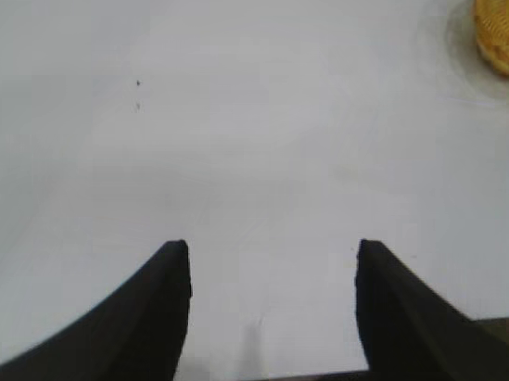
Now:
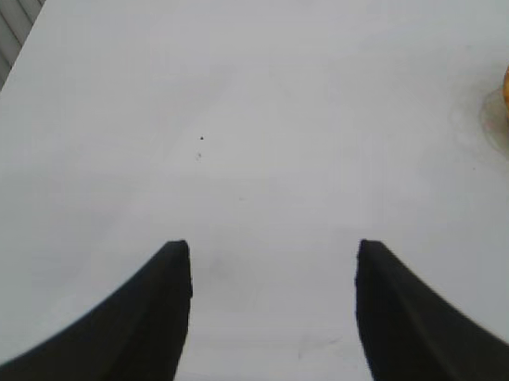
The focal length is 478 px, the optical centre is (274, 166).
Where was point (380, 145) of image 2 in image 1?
[339, 78]
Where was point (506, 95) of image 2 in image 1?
[476, 13]
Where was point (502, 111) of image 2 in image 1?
[470, 29]
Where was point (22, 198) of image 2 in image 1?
out of view
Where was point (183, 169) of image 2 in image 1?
[120, 123]
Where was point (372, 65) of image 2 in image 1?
out of view
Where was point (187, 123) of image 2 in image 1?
[120, 67]
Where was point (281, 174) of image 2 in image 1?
[232, 122]
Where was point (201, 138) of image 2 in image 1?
[138, 83]
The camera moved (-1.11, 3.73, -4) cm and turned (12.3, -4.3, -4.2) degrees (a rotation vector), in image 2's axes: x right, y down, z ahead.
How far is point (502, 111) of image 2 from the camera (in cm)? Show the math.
Match in image 1: (470, 29)
Lens distortion: small
With the camera's turn undone = (470, 29) rotated by (-12.3, 4.3, 4.2) degrees = (512, 148)
Parallax in y = 148 - 111 = 37 px
Pixels from centre = 148 - 166 = -18 px
Depth = (focal length * move down - pixels from centre * move ahead) / parallax = (478 * 3.73 - (-18) * (-4)) / 37 = (1782.94 - 72) / 37 = 1710.94 / 37 = 46.2 cm
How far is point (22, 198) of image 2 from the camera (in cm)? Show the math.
Match in image 1: out of view, so can't triangulate
Estimated depth ~ 39.3 cm
